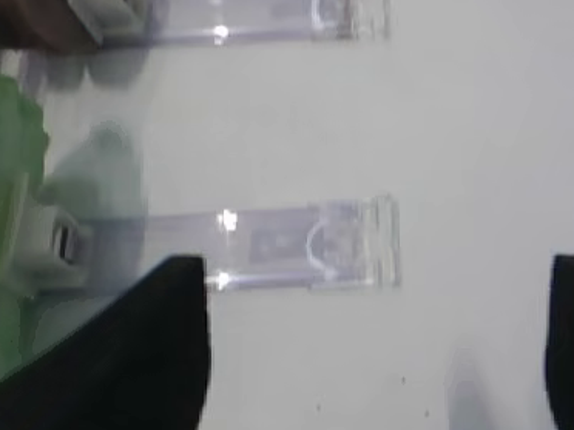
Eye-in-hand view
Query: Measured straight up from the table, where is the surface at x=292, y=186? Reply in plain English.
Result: It's 0.0 centimeters up.
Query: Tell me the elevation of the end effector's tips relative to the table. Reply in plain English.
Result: I'd estimate 17.8 centimeters.
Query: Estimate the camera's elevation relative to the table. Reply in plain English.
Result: It's 29.8 centimeters up.
